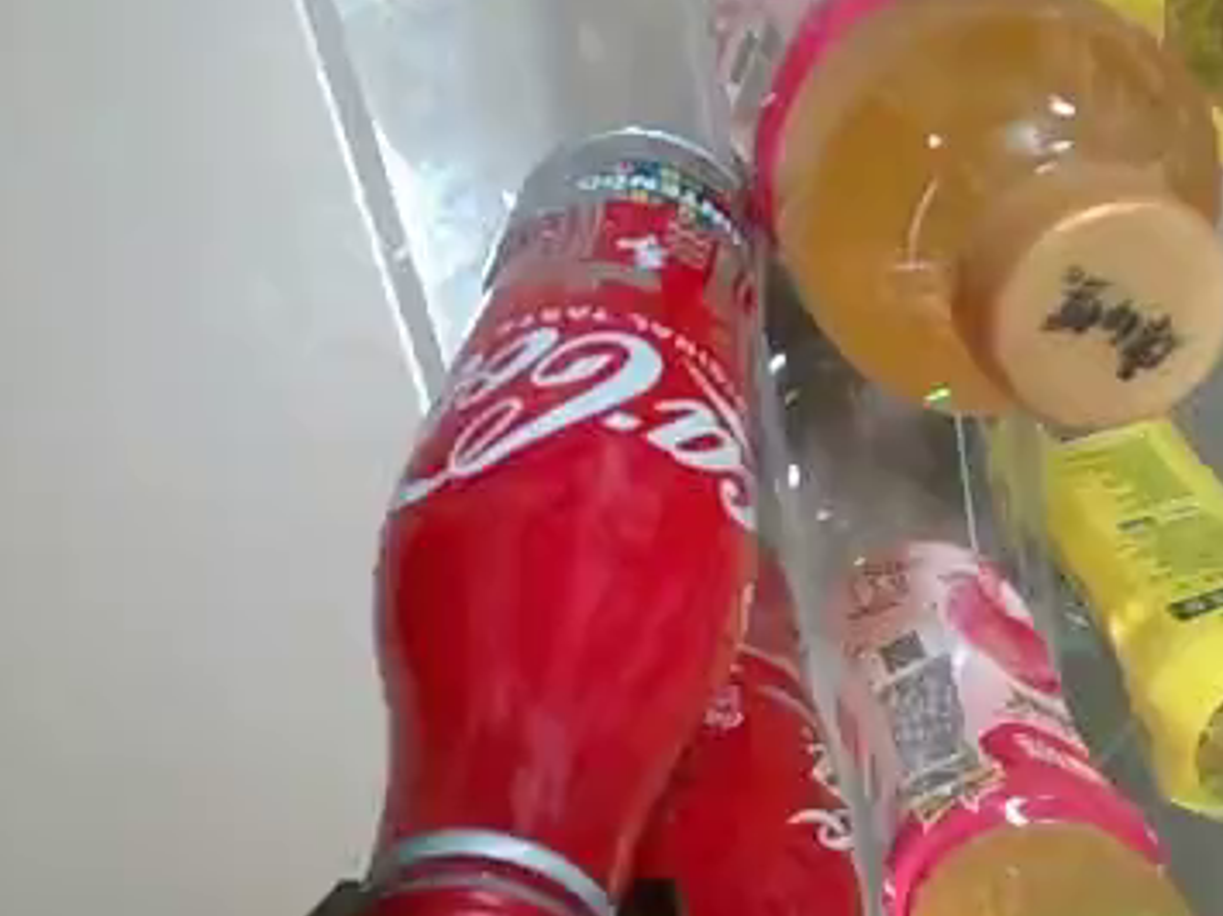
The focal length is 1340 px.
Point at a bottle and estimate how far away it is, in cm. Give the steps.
Position in the image: (570, 535)
Opposite edges: (378, 600), (703, 704)
Apparent size = sqrt((703 - 378)^2 + (704 - 600)^2) = 341 px
Real size ≈ 4.2 cm
Depth = focal length * real size / apparent size = 1340 * 4.2 / 341 = 16.5 cm
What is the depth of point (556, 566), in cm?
15.8
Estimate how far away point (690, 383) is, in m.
0.18
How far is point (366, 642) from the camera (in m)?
0.53
